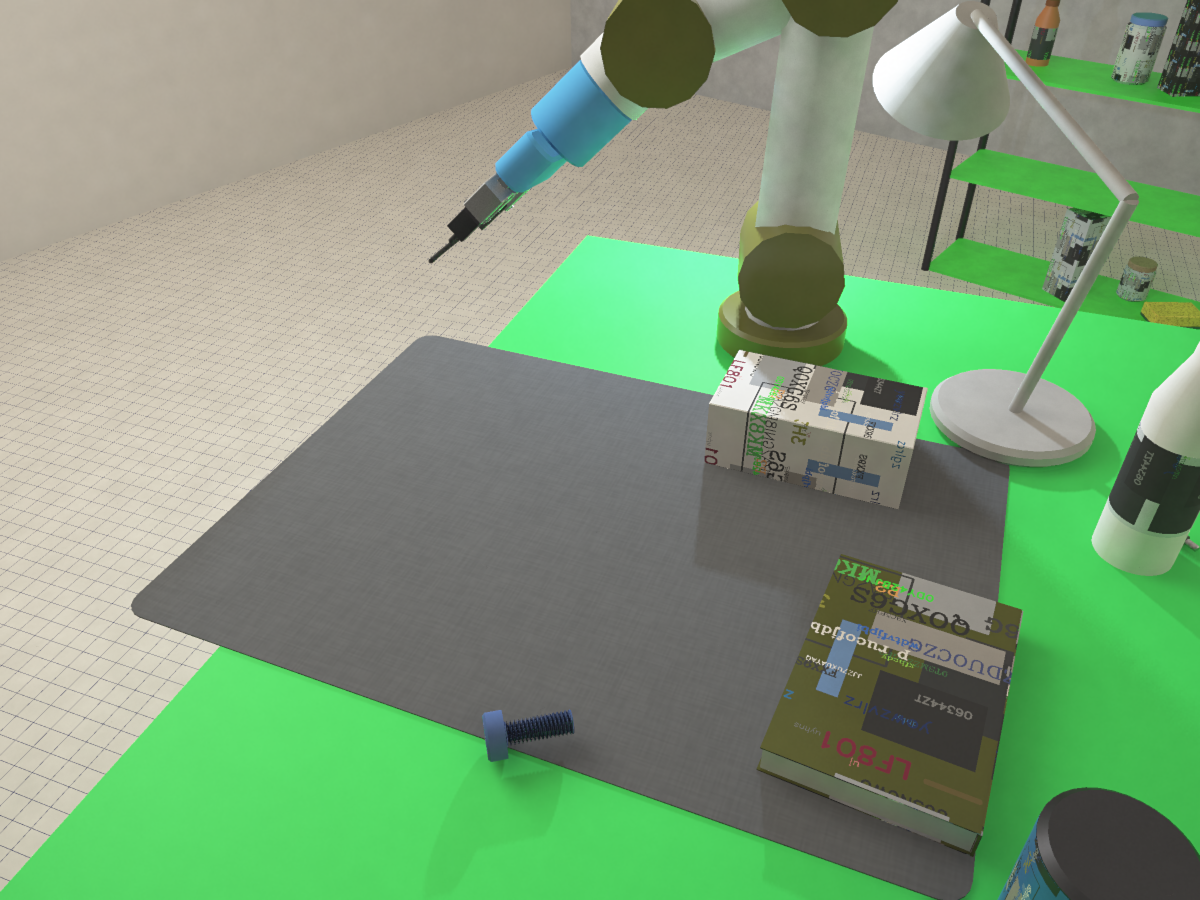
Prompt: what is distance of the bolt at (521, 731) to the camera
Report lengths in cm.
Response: 59.4

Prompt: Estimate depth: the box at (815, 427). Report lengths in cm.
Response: 78.1

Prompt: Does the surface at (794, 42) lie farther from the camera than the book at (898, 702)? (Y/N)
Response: Y.

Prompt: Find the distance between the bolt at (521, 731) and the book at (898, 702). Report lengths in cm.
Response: 24.3

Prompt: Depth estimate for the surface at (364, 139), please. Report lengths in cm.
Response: 337.6

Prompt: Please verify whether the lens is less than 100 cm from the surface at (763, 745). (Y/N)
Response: Y.

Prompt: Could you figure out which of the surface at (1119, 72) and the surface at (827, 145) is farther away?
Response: surface at (1119, 72)

